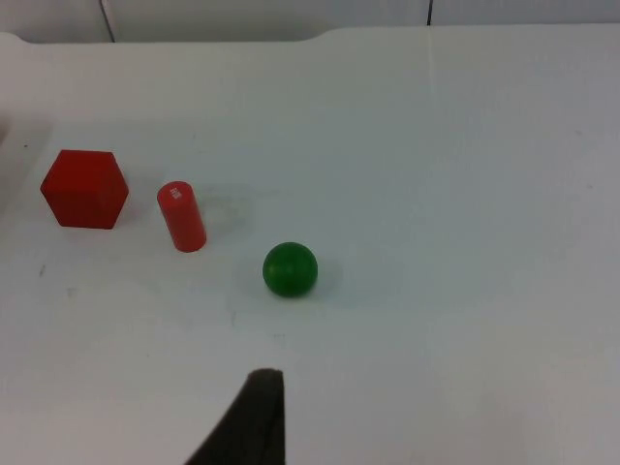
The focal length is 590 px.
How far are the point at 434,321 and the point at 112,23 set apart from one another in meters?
0.566

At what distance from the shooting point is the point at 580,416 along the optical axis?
400 mm

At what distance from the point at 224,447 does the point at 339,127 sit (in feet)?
1.810

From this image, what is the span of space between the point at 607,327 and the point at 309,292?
0.225m

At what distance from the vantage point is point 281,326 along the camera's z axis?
17.98 inches

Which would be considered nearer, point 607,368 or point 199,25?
point 607,368

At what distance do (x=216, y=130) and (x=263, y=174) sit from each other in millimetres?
88

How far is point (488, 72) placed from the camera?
0.661m

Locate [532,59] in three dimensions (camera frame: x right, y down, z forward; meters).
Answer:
(0.252, -0.214, 0.672)

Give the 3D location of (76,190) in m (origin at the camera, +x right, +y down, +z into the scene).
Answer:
(-0.194, -0.049, 0.496)

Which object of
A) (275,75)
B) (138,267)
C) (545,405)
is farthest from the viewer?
(275,75)

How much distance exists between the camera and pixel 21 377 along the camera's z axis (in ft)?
1.445

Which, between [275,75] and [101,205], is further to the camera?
[275,75]

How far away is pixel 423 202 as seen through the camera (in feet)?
1.758

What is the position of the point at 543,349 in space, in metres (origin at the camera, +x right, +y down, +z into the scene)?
(0.171, 0.073, 0.434)

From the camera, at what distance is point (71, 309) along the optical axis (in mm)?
478

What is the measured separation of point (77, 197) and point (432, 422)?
1.106 feet

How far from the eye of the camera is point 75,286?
19.41 inches

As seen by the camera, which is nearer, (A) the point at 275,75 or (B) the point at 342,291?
(B) the point at 342,291

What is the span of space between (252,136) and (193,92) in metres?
0.106

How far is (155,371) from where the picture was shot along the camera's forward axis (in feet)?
1.435

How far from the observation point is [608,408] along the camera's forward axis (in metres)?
0.403

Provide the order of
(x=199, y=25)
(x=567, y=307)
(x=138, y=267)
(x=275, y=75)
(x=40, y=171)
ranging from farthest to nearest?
(x=199, y=25), (x=275, y=75), (x=40, y=171), (x=138, y=267), (x=567, y=307)
